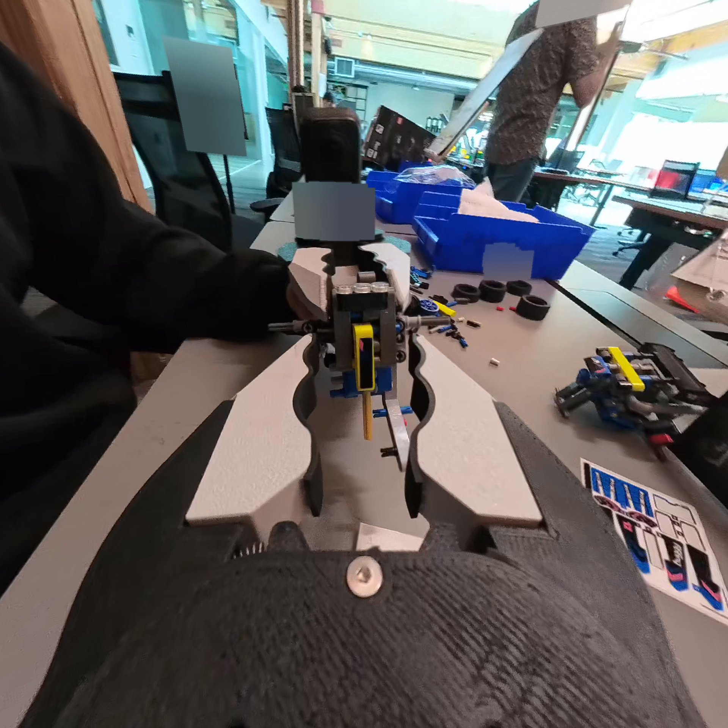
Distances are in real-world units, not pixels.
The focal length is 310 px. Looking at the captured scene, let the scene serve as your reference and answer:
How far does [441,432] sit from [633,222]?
2.49m

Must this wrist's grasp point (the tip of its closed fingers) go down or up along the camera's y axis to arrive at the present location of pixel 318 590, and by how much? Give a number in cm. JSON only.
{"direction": "down", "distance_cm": 5.0}

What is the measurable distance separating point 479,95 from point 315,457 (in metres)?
1.59

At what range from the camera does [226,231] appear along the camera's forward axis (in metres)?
1.25

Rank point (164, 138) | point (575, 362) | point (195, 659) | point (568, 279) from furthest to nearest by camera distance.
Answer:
point (164, 138)
point (568, 279)
point (575, 362)
point (195, 659)

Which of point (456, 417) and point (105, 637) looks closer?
point (105, 637)

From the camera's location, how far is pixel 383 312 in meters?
0.14

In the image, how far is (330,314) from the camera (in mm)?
147

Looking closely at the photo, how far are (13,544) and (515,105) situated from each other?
220.8 cm

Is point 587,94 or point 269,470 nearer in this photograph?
point 269,470

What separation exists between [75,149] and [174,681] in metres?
0.37

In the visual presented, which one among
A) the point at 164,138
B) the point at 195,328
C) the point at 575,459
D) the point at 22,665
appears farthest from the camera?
the point at 164,138

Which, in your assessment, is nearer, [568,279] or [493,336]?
[493,336]

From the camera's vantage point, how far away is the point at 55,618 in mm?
144

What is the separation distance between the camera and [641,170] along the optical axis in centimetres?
407.4

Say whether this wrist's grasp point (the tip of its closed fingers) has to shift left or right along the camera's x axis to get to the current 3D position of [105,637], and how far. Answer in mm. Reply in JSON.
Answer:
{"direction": "left", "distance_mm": 39}

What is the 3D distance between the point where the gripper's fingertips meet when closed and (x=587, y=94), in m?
2.16

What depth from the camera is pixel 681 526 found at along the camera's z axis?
21.9 centimetres

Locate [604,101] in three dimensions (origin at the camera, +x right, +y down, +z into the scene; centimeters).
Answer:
(355.6, -388.2, 451.5)

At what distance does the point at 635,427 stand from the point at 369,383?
0.30 metres

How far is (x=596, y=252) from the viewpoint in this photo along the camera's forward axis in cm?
358.8

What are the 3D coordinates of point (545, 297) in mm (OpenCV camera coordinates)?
(324, -119, 544)

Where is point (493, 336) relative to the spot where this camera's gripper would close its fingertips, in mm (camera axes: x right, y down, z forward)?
(175, -23, 258)

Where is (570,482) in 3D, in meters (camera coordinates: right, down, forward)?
(0.047, 0.027, 0.069)

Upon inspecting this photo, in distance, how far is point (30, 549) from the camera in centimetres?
17.4

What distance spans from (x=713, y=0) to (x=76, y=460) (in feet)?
24.41

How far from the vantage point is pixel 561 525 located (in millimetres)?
61
